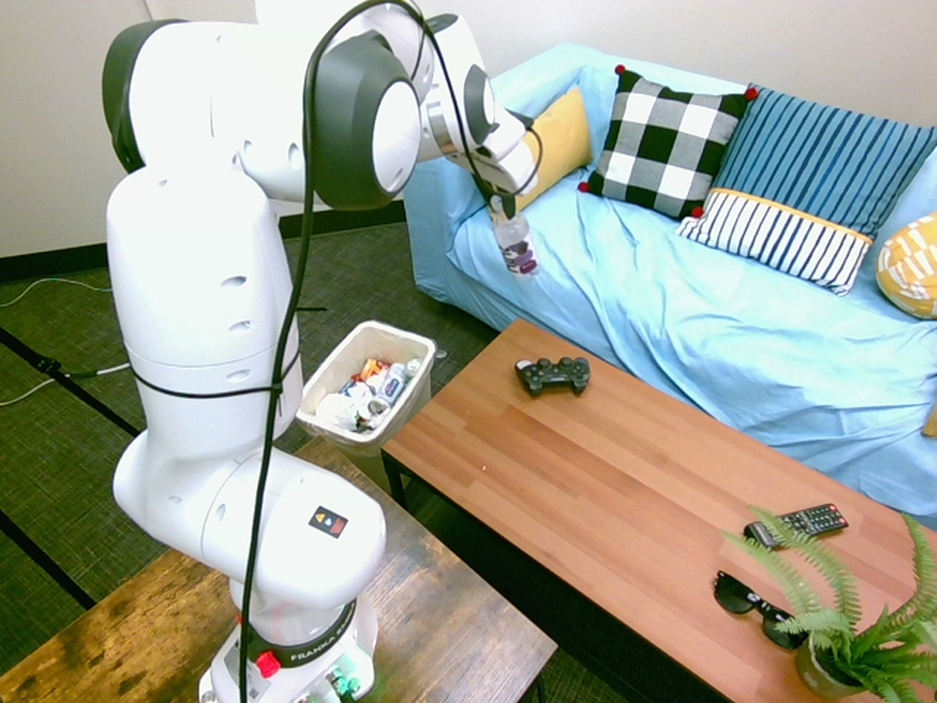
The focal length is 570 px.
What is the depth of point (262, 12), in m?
0.409
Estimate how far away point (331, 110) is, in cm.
33.6
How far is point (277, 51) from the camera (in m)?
0.346
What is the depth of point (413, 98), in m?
0.370
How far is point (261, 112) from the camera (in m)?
0.344
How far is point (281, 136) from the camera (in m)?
0.348
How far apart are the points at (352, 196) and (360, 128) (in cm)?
4.7
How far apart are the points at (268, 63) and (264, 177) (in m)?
0.068
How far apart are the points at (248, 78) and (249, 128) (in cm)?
2.8
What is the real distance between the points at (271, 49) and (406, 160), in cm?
10.3
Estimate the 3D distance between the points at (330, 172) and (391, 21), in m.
0.166
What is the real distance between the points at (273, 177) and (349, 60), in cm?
8.8
